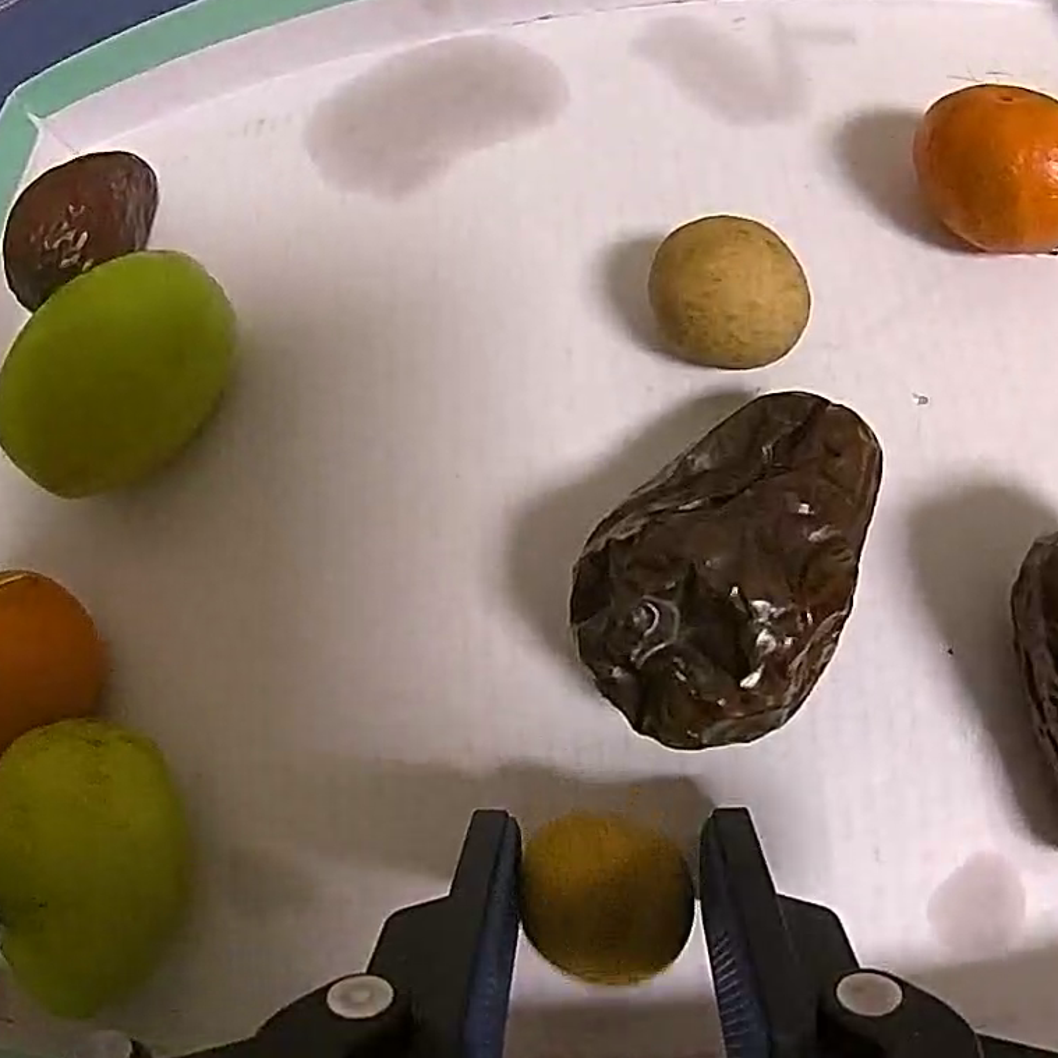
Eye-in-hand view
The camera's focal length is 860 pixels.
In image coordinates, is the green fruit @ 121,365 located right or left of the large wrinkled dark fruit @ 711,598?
left
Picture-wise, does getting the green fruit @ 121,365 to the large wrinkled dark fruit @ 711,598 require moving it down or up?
down
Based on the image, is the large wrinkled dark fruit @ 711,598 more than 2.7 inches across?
Nope
